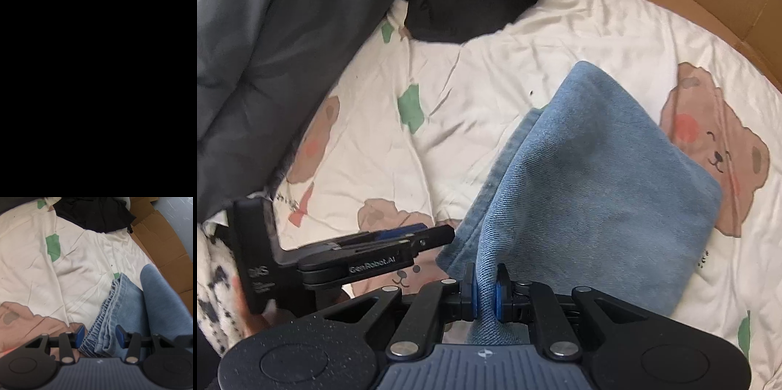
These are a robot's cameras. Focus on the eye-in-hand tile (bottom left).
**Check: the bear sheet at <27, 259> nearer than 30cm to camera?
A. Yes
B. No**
A.

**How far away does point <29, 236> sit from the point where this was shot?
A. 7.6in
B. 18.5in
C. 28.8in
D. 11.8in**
A.

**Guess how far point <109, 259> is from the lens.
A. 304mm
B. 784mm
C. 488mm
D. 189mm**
A.

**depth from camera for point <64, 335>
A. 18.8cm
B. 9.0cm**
B.

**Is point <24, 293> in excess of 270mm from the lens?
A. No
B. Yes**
A.

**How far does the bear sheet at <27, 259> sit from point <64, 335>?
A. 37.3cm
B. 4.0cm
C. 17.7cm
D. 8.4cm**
C.

